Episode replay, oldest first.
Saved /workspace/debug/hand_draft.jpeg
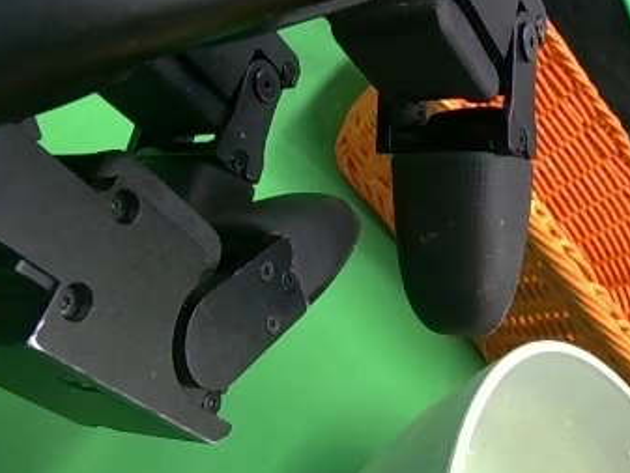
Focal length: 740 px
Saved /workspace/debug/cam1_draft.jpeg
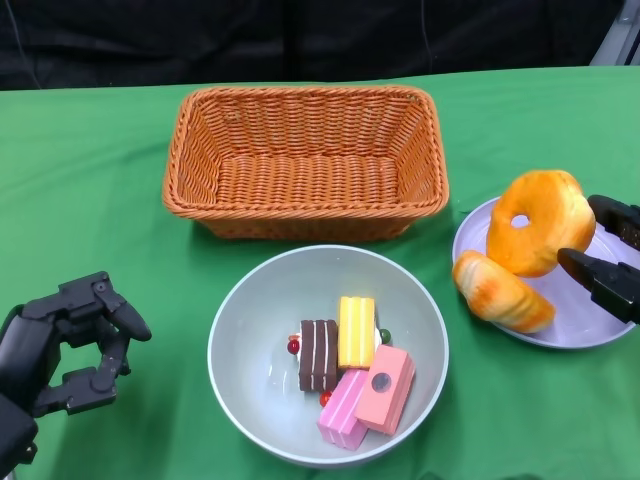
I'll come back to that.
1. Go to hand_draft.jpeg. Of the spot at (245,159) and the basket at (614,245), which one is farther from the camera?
basket at (614,245)
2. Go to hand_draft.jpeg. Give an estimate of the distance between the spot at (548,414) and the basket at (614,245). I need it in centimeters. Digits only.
23.7
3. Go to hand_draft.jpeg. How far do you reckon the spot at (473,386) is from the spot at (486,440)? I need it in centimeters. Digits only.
9.3
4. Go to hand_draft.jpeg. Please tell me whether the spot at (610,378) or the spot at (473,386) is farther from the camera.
spot at (610,378)
